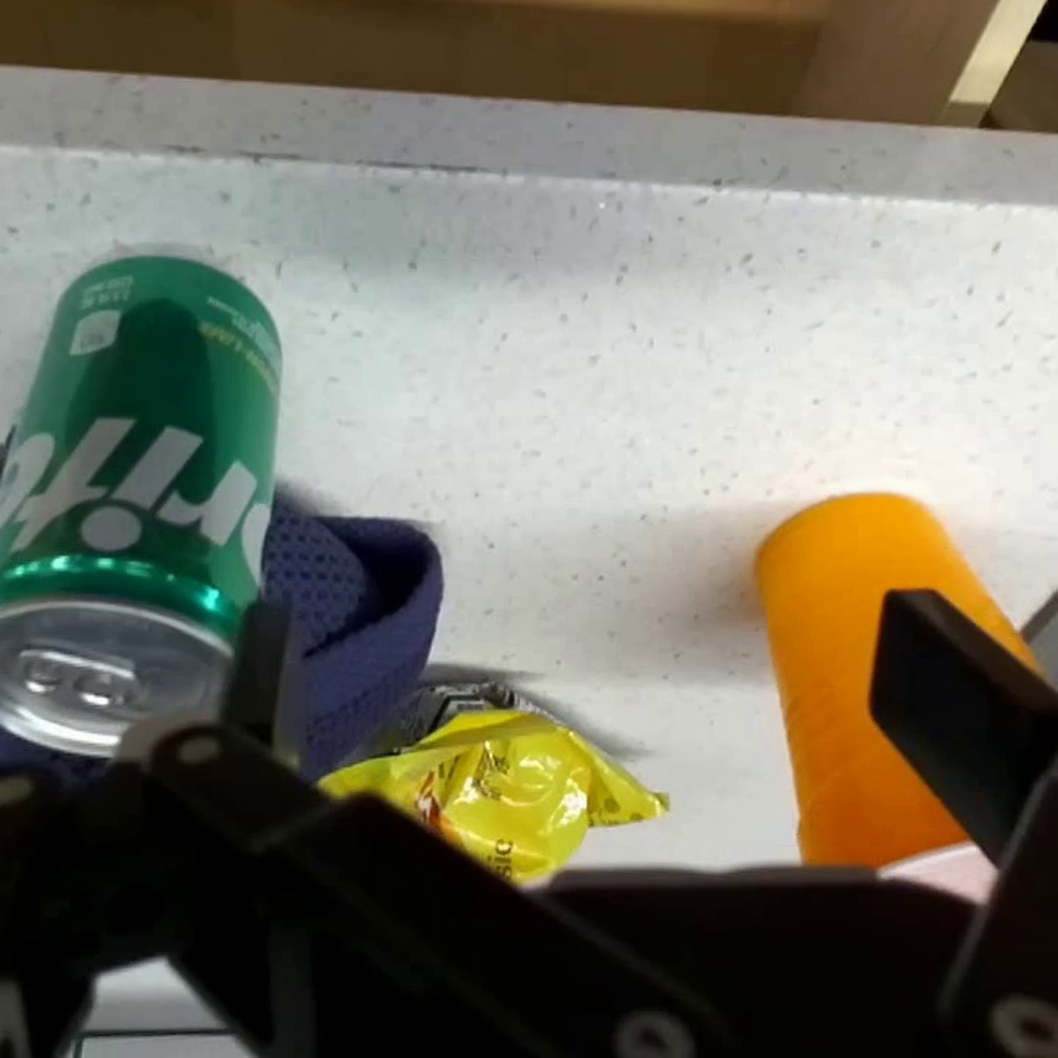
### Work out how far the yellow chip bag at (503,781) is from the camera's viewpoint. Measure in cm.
Approx. 41.9 cm.

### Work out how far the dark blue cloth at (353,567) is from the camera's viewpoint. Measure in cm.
Approx. 31.4 cm.

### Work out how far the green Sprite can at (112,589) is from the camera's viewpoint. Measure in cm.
Approx. 19.1 cm.

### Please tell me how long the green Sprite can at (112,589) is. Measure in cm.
Approx. 11.3 cm.

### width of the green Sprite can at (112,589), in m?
Approx. 0.054 m.

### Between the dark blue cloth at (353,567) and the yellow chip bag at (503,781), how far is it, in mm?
Approx. 147 mm.

